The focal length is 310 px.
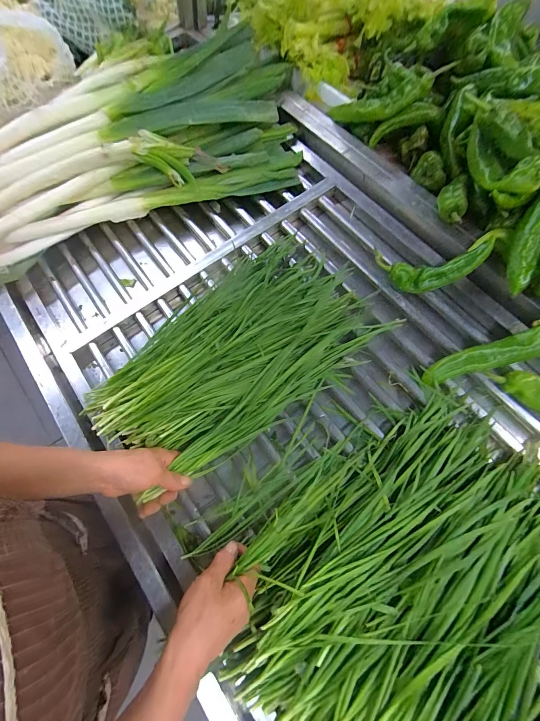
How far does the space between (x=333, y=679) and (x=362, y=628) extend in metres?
0.057

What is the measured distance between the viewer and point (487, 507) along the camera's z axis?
399 mm

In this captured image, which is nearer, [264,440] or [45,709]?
[45,709]

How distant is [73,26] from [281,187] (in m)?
0.706

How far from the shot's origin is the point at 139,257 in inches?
24.55

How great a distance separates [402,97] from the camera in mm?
652

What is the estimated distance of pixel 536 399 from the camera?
47.7 centimetres

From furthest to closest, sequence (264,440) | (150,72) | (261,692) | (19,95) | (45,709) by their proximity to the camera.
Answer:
(150,72) > (19,95) > (264,440) > (261,692) > (45,709)

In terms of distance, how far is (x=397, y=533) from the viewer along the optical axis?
1.194 feet

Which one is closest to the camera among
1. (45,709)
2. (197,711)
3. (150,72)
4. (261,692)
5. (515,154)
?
(45,709)

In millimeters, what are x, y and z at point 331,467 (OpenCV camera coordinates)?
(81, 156, 441)

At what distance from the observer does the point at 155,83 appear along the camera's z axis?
66.4cm

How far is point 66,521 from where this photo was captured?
15.56 inches

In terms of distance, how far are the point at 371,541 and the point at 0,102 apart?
967mm

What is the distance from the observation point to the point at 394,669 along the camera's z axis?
316 millimetres

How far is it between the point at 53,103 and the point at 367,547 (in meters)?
0.928

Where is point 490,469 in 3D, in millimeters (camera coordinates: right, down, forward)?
(284, 150, 437)

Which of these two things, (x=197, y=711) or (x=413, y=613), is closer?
(x=413, y=613)

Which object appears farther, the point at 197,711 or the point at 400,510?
the point at 197,711

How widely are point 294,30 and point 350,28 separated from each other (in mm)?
174

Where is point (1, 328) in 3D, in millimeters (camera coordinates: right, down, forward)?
(-1289, -140, 1366)

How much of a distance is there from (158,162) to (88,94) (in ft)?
0.718

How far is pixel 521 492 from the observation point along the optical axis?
1.377 feet
